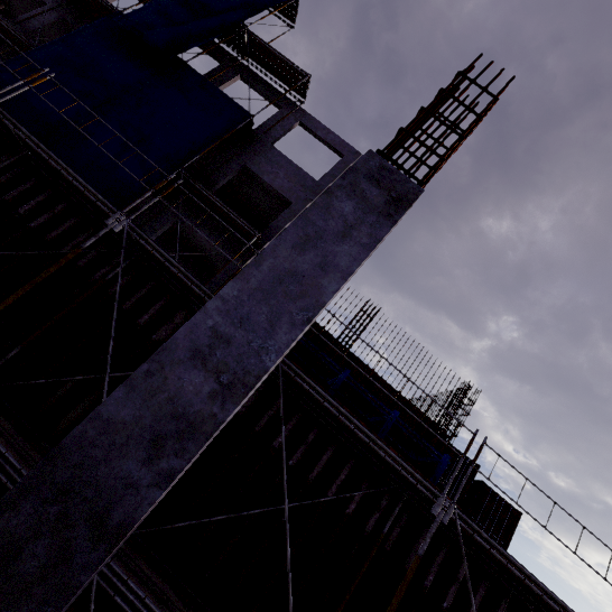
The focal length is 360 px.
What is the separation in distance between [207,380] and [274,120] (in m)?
17.7

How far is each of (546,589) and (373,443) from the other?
11.5 feet

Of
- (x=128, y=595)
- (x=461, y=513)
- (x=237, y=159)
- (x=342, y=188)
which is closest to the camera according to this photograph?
(x=342, y=188)

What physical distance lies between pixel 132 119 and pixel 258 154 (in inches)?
210

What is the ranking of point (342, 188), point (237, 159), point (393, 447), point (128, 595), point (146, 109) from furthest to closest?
point (237, 159) > point (146, 109) > point (393, 447) > point (128, 595) > point (342, 188)

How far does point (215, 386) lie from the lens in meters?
2.21

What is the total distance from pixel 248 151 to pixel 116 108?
5.50 meters

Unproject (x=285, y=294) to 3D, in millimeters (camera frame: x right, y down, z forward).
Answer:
(-150, -87, 2495)

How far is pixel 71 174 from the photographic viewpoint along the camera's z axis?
24.1 ft

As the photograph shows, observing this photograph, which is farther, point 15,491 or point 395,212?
point 395,212

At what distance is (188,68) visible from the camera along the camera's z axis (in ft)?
48.5

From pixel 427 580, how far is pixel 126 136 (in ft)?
52.8

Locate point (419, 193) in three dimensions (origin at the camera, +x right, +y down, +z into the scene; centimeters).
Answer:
(96, -96, 304)

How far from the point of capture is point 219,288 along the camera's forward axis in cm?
1358

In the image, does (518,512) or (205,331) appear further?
(518,512)

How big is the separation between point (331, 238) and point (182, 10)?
750 inches

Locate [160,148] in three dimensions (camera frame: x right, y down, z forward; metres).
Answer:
(-5.57, -6.04, 13.29)

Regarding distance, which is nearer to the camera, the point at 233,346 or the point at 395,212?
the point at 233,346

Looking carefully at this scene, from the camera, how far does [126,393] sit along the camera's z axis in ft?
6.86

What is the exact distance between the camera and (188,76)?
14658 mm

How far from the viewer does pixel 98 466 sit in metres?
1.95

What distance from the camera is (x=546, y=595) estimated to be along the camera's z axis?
6.71 m

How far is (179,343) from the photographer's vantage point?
2.25 m
